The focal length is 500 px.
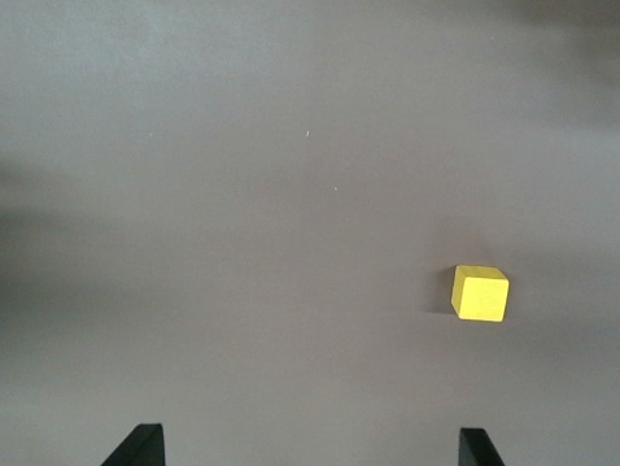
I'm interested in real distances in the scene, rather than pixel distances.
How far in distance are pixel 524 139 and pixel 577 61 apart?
95 mm

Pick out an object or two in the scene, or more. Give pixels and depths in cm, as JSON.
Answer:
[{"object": "yellow block", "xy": [480, 294], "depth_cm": 53.3}]

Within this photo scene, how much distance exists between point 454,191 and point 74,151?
0.432 meters

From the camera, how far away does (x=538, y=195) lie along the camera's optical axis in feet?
1.818

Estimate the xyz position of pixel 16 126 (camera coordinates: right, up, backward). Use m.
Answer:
(-0.327, 0.118, -0.590)

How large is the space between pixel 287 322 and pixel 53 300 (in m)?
0.287

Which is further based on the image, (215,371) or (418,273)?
(215,371)

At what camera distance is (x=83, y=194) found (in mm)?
600

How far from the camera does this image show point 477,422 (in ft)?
2.040

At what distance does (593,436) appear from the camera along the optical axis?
2.007 feet

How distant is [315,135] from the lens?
563mm

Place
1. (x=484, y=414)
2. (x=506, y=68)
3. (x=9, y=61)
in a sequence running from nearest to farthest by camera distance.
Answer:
(x=506, y=68)
(x=9, y=61)
(x=484, y=414)

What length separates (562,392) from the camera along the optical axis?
0.603m

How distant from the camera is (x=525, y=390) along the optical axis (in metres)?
0.607

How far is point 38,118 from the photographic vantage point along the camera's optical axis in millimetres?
586

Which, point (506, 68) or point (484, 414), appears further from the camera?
point (484, 414)

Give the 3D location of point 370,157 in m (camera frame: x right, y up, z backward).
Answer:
(0.068, 0.084, -0.562)

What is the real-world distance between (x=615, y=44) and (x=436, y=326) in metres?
0.366
